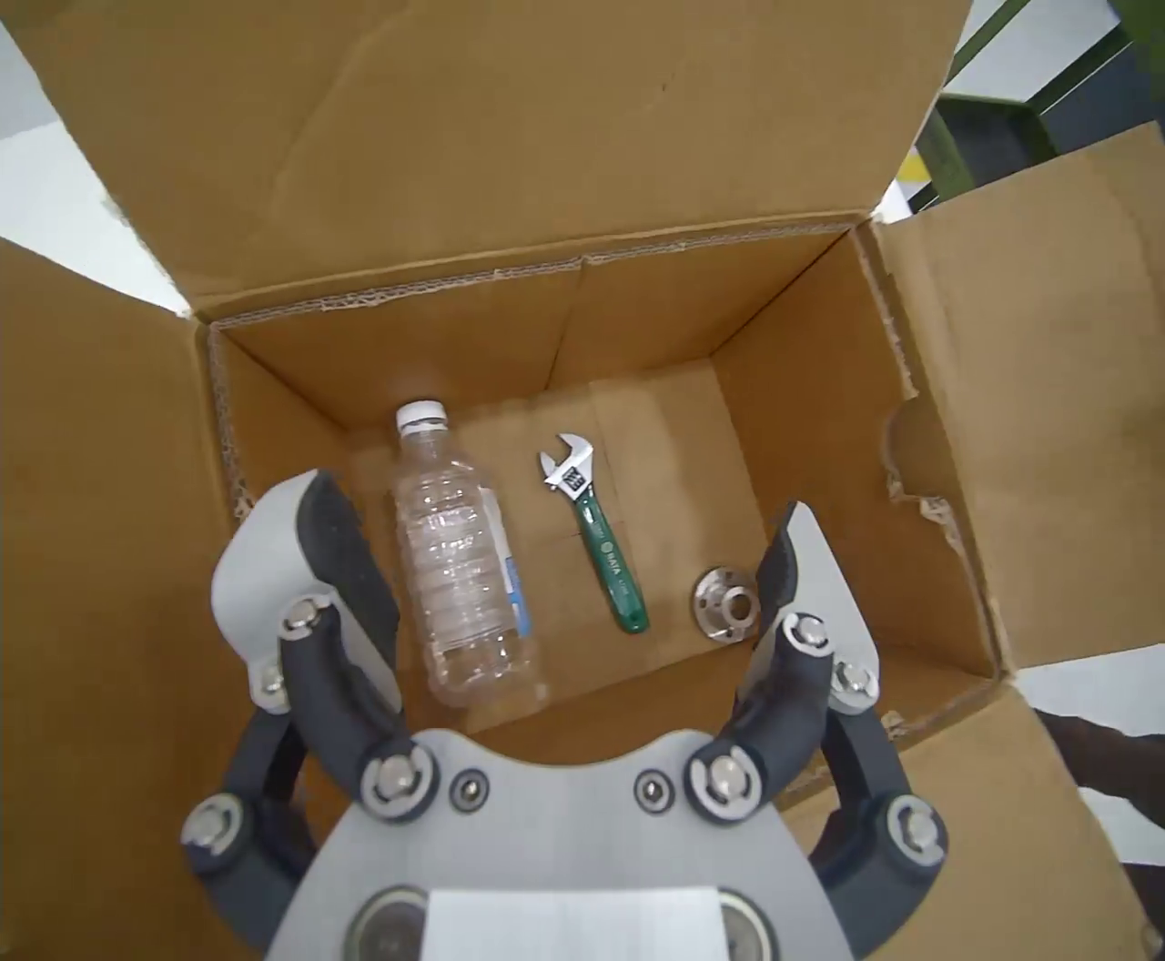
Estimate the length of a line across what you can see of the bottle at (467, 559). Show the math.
Actual span ≈ 6.2 cm
Edge pixels: (405, 574), (508, 550)
Apparent span = √((508 − 405)² + (574 − 550)²) = 106 px
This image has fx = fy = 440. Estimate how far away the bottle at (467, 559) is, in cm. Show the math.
Distance from the camera = focal length × actual span ÷ apparent span = 440 × 6.2 ÷ 106 = 25.7 cm
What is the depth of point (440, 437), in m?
0.276
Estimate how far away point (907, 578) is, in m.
0.230
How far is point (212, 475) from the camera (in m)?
0.142
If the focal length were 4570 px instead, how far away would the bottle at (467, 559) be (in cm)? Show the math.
Distance from the camera = focal length × actual span ÷ apparent span = 4570 × 6.2 ÷ 106 = 267.3 cm
